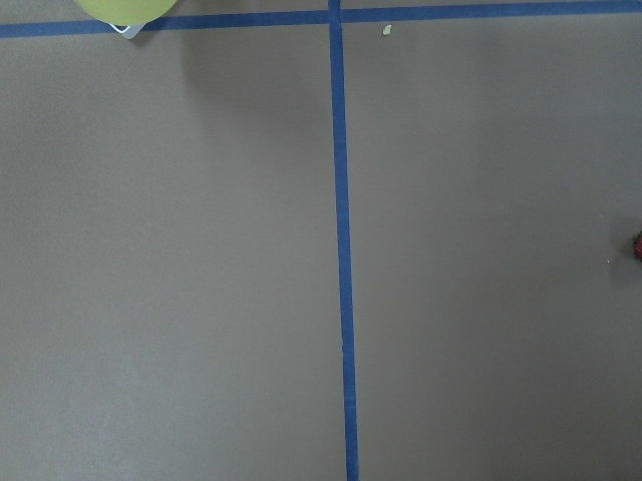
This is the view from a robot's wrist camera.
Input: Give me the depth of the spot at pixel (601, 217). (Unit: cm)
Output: 37.0 cm
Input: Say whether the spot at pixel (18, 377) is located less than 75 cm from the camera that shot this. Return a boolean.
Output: True
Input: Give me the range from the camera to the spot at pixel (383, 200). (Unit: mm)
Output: 368 mm
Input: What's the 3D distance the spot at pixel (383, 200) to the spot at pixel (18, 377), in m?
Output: 0.329 m
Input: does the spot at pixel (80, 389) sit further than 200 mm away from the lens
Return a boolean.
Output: True
